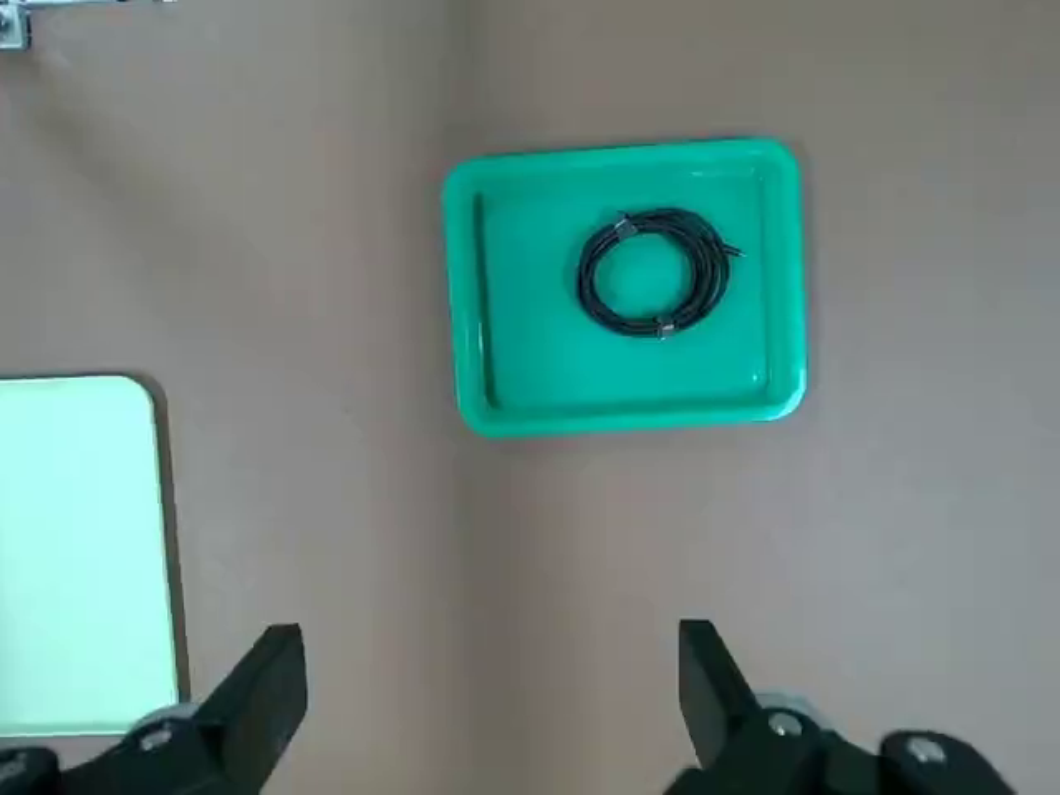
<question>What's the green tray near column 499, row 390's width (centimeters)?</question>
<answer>I'd estimate 33.9 centimeters.</answer>
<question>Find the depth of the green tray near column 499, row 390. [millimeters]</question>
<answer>Around 643 millimeters.</answer>
